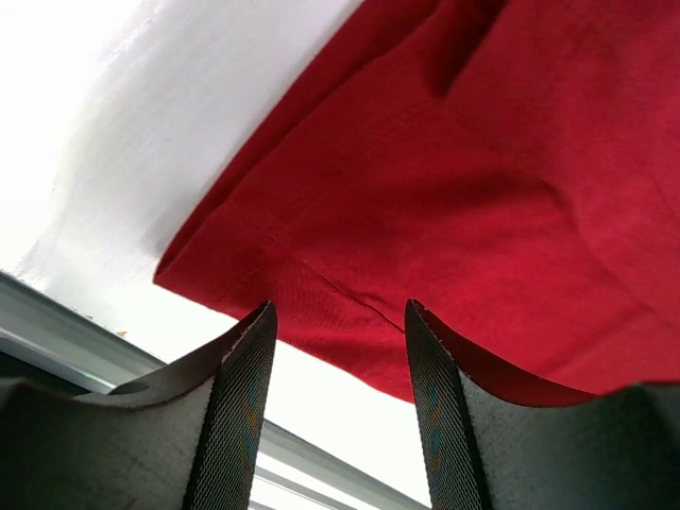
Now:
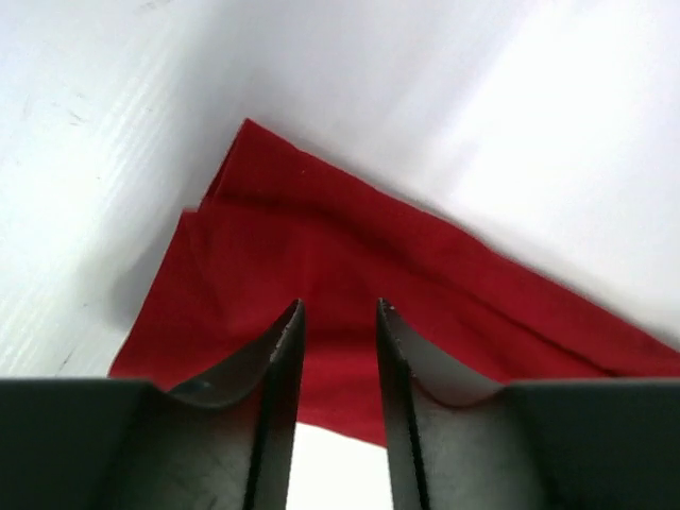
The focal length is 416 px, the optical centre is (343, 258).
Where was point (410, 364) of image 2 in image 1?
on the gripper
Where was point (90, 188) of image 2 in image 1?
out of view
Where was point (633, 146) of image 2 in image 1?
out of view
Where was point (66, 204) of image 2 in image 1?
out of view
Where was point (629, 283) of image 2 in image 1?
out of view
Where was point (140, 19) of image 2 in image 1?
out of view
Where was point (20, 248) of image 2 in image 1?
out of view
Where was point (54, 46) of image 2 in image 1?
out of view
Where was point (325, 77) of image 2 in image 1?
out of view
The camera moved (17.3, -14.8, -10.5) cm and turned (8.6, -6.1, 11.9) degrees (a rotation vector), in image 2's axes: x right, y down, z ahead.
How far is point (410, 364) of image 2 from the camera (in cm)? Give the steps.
In image 1: it moves with the camera, so can't triangulate
Estimated depth ≈ 8.8 cm
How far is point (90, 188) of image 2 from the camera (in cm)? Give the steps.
In image 1: out of view, so can't triangulate
Estimated depth ≈ 17.8 cm
